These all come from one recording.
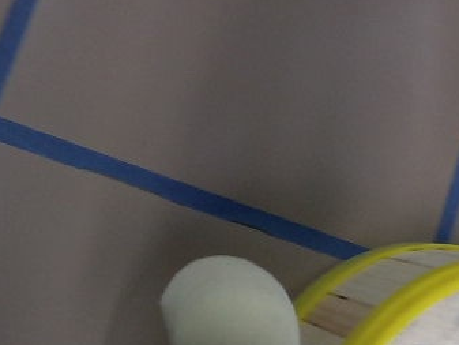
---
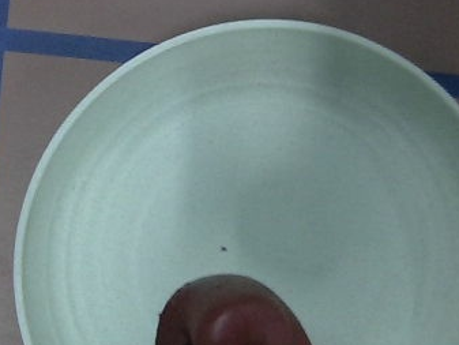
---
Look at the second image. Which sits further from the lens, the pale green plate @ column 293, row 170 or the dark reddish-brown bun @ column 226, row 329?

The pale green plate

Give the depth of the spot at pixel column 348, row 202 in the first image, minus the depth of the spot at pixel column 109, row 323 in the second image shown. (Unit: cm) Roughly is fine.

6 centimeters

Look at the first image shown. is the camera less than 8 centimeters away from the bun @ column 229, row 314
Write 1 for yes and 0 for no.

0

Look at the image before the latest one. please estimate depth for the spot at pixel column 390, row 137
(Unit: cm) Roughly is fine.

34 centimeters

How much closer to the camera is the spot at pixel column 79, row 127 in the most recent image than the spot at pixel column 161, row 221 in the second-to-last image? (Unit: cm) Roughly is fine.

4 centimeters

